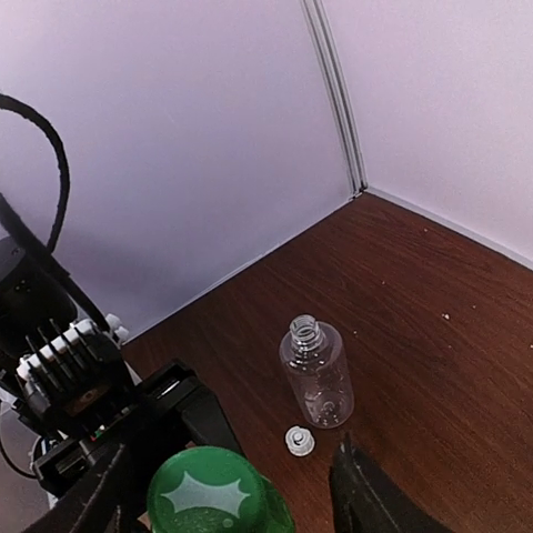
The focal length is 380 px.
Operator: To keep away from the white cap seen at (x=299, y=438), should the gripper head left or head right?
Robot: left
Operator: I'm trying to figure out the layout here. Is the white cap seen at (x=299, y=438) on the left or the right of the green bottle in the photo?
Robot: right
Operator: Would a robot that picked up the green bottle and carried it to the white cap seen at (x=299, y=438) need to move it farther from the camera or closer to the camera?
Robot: farther
